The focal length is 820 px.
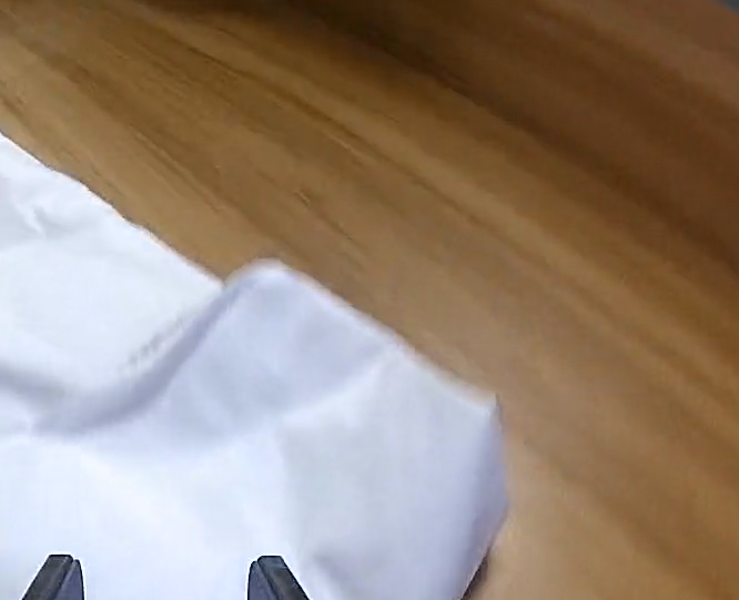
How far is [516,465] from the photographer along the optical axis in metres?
0.33

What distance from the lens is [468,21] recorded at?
50.8 cm

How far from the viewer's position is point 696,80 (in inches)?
16.14

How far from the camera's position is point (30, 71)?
1.674 feet

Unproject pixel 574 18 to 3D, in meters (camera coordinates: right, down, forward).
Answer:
(0.122, -0.159, 0.449)

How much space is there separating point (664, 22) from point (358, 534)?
310 mm

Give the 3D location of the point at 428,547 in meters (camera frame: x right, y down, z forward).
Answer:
(0.021, 0.079, 0.263)

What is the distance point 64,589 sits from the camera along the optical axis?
0.362ft

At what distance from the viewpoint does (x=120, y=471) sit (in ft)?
0.87

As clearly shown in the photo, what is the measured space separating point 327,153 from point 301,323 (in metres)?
0.17

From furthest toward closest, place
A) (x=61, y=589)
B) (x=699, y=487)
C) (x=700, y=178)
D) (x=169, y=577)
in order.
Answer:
(x=700, y=178) > (x=699, y=487) > (x=169, y=577) > (x=61, y=589)

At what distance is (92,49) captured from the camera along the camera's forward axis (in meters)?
0.53

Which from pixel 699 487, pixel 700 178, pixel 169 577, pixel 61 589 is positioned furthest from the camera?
pixel 700 178

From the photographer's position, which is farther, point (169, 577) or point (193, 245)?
point (193, 245)

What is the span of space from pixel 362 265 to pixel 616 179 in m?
0.17

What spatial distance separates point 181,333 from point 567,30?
292mm

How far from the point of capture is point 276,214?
1.375 feet

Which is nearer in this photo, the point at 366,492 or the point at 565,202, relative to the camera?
the point at 366,492

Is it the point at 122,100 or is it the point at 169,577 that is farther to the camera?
the point at 122,100

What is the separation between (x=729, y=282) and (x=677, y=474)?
0.14 metres

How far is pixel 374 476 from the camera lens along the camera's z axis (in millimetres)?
276

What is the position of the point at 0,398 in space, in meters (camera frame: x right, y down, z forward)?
(-0.138, 0.036, 0.292)

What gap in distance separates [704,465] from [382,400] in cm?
15.5
